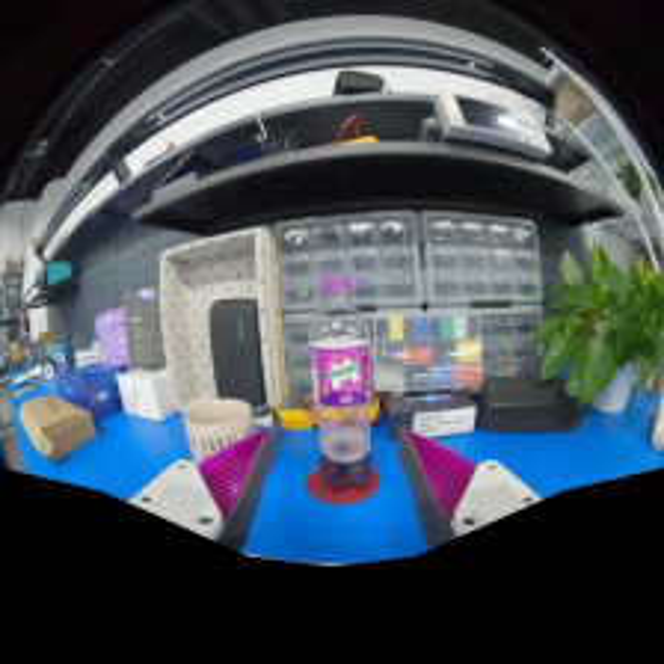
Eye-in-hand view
How much larger is the depth of the point at [315, 173] than that of the point at [268, 543]? No need to be exact. 21 centimeters
How much larger is the depth of the point at [440, 286] than that of the point at [389, 167]? No need to be exact. 8 centimeters
How far from the camera would you say the point at [229, 271] is? No need to be exact. 50 centimeters
How far from the camera would you say the point at [229, 339] is? No need to be exact. 43 centimeters
What's the z-distance of the point at [167, 274] from the camera? No need to be exact. 45 centimeters
Let me check the distance from the point at [229, 271] to the point at [167, 274]. No need to be exact. 14 centimeters
Roughly how far is the point at [268, 543] from the point at [389, 167] in the actual scene? No need to be exact. 53 centimeters
